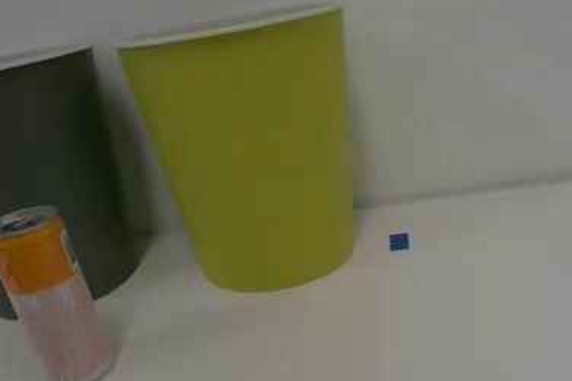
What is the direct line distance between the light green bin at (254, 150) and the can at (55, 297), in centimetres? Use a full sentence.
A straight line from the light green bin at (254, 150) to the can at (55, 297) would be 18.7 cm long.
the light green bin at (254, 150) how wide
I need it in centimetres. Use a full sentence.
Width-wise, the light green bin at (254, 150) comes in at 17.0 cm.
Okay, the can at (55, 297) versus the gray bin at (41, 165): which one's closer to the camera? Use a full sentence.
Of the gray bin at (41, 165) and the can at (55, 297), the one nearer the lens is the can.
What's the depth to the light green bin at (254, 150), in centimetres? Use a full sentence.
In camera coordinates, the light green bin at (254, 150) has a depth of 48.1 cm.
